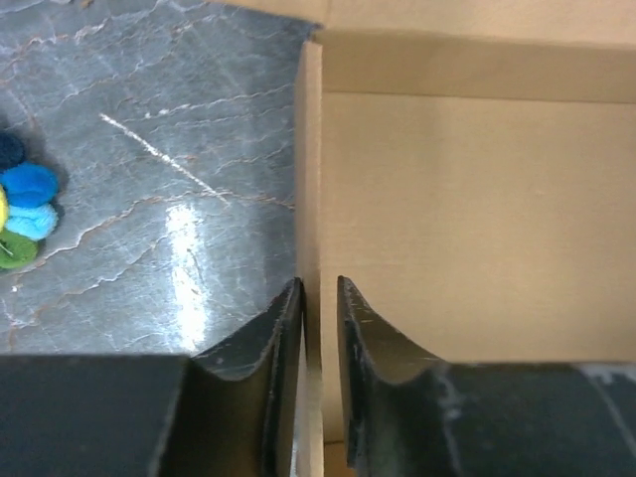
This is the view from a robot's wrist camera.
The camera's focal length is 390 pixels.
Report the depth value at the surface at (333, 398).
Looks like 19.8 centimeters.

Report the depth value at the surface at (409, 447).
Looks like 3.8 centimeters.

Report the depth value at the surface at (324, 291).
Looks like 18.9 centimeters.

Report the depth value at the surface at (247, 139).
Looks like 17.9 centimeters.

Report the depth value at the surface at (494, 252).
Looks like 20.0 centimeters.

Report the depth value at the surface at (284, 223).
Looks like 18.6 centimeters.

